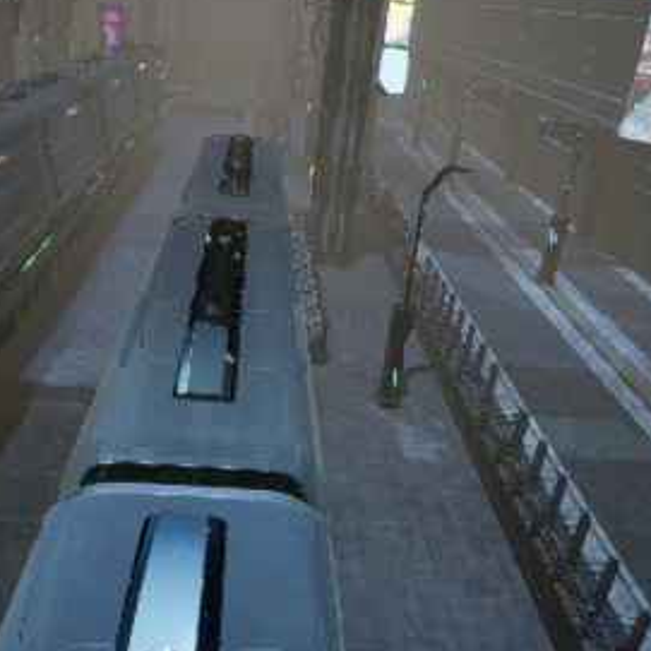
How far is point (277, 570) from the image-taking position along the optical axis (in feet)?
21.4

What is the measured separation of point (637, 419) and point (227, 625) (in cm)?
1554

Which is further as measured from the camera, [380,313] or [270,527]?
[380,313]

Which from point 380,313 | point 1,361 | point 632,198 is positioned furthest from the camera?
point 632,198

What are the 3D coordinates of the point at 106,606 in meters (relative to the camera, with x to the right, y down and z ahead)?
(-1.94, 2.50, 6.54)

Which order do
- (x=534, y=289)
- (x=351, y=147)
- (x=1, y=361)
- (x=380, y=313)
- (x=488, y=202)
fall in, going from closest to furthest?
(x=1, y=361) → (x=380, y=313) → (x=351, y=147) → (x=534, y=289) → (x=488, y=202)

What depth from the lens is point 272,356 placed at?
11.3 metres

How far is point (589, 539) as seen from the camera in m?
14.3

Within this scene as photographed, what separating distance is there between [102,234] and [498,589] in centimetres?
2448

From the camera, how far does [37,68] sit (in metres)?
44.1

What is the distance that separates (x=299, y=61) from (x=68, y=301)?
48569 millimetres

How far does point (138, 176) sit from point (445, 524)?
32.8m

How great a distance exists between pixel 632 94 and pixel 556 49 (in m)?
11.0

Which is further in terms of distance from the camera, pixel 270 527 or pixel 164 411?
pixel 164 411

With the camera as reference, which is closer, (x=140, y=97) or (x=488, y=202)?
(x=488, y=202)

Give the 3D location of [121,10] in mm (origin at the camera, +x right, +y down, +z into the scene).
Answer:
(-14874, -22419, 59559)

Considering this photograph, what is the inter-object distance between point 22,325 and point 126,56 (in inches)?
1195

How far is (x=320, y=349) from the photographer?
20.2 metres

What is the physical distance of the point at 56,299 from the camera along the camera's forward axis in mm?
25322

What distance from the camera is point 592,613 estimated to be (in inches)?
416

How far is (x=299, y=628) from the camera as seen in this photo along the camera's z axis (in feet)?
22.3

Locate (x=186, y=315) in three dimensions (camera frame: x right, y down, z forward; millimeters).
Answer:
(-1984, -77, 11058)

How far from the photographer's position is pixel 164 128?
57.0 m
